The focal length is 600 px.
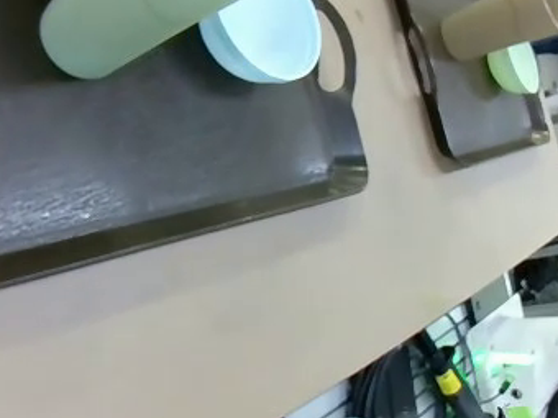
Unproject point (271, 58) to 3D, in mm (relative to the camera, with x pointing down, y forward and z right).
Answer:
(-119, 461, -6)

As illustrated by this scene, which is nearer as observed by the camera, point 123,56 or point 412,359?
point 123,56

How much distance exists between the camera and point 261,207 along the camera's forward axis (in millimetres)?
464

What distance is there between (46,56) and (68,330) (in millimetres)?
179

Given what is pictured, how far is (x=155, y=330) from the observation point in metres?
0.399

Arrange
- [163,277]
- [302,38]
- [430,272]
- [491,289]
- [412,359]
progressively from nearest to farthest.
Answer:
1. [163,277]
2. [302,38]
3. [430,272]
4. [412,359]
5. [491,289]

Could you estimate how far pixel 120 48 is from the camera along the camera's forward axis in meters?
0.339

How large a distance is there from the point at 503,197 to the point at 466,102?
0.152 meters

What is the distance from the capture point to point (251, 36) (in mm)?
458

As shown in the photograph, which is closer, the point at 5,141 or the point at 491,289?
the point at 5,141

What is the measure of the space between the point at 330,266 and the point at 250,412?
6.20 inches

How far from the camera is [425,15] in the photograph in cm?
75.2

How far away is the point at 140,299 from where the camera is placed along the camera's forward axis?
0.395m

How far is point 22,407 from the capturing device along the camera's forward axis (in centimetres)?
32.2

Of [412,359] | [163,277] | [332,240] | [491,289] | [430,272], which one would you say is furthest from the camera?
[491,289]

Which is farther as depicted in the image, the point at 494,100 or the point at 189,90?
the point at 494,100

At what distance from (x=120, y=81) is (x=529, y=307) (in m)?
2.383

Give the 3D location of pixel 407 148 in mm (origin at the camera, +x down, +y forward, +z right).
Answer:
(-69, 664, 146)

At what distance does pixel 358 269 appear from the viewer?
564mm

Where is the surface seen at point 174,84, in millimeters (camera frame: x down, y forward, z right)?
(-94, 441, -79)

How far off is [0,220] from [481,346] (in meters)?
0.861

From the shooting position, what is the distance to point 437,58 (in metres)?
0.750
